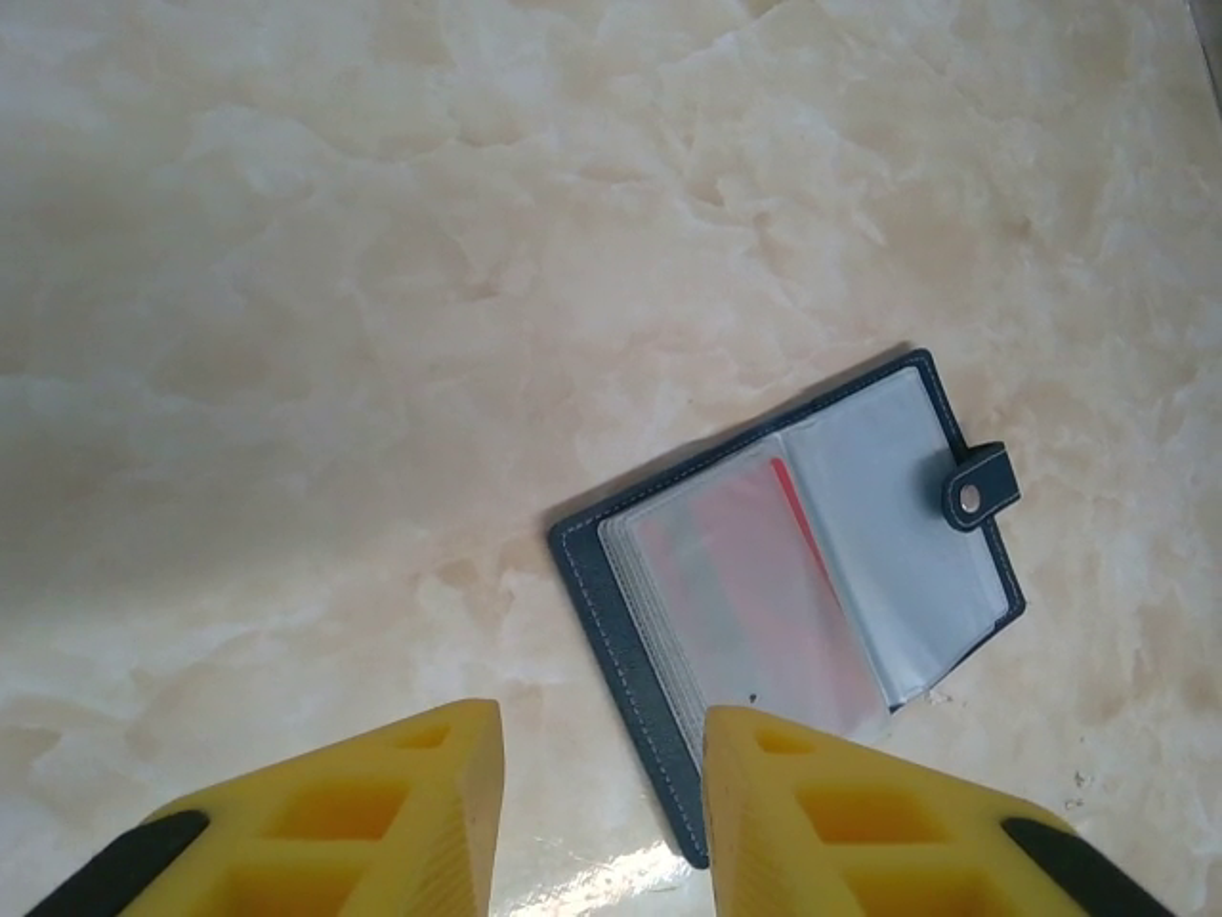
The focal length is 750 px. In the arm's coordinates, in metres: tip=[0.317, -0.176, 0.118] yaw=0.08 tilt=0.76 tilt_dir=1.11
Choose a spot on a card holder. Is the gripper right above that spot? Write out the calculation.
Card holder: pixel (793, 574)
Where the gripper would land: (417, 668)
Gap right in the image: about 0.105 m
Gap up in the image: about 0.025 m
Image right, in the arm's axes = (cos(yaw), sin(yaw)) = (cos(0.08), sin(0.08)) = (0.997, 0.080)
Image up, in the arm's axes = (-sin(yaw), cos(yaw)) = (-0.080, 0.997)
Move = gap right * image right + gap up * image up = 0.105 * (0.997, 0.080) + 0.025 * (-0.080, 0.997) = (0.103, 0.033) m
Target = tip + move = (0.317, -0.176) + (0.103, 0.033) = (0.420, -0.143) m
Length of the move = sqrt(0.103^2 + 0.033^2) = 0.108 m
Lined up (within 0.02 m)? 0.108 >= 0.02, so no
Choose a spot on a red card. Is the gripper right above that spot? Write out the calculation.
Red card: pixel (755, 574)
Where the gripper would land: (417, 668)
Gap right in the image: about 0.092 m
Gap up in the image: about 0.025 m
Image right, in the arm's axes = (cos(yaw), sin(yaw)) = (cos(0.08), sin(0.08)) = (0.997, 0.080)
Image up, in the arm's axes = (-sin(yaw), cos(yaw)) = (-0.080, 0.997)
Move = gap right * image right + gap up * image up = 0.092 * (0.997, 0.080) + 0.025 * (-0.080, 0.997) = (0.090, 0.032) m
Target = tip + move = (0.317, -0.176) + (0.090, 0.032) = (0.407, -0.144) m
Length of the move = sqrt(0.090^2 + 0.032^2) = 0.096 m
Lined up (within 0.02 m)? 0.096 >= 0.02, so no
